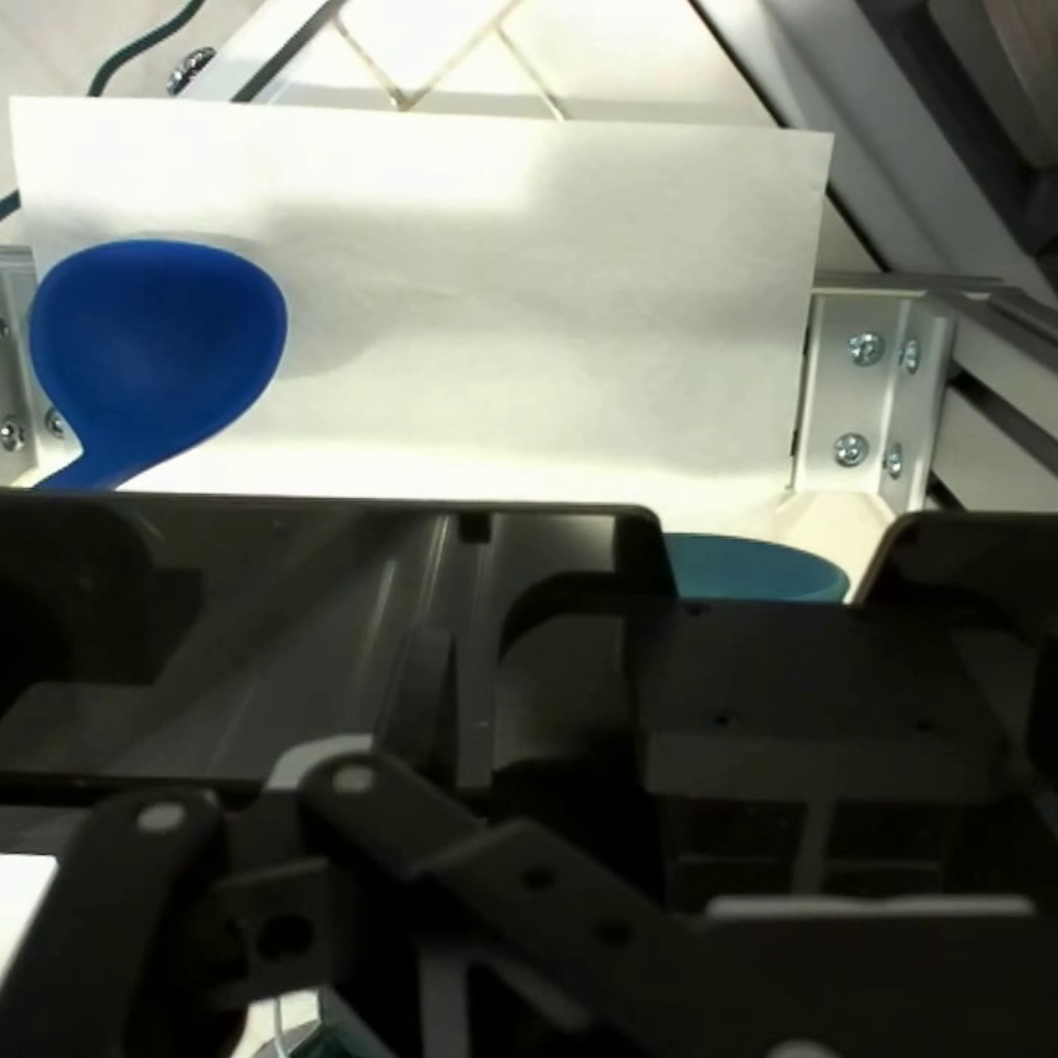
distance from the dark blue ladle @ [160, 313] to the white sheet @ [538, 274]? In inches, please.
The vector from the dark blue ladle @ [160, 313] to the white sheet @ [538, 274] has a length of 5.3 inches.
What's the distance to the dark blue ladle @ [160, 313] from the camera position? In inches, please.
Seen from the camera, the dark blue ladle @ [160, 313] lies at a depth of 14.9 inches.
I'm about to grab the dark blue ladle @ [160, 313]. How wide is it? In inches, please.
Width-wise, the dark blue ladle @ [160, 313] comes in at 3.2 inches.
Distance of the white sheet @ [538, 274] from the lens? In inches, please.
In this image, the depth of the white sheet @ [538, 274] is roughly 15.6 inches.
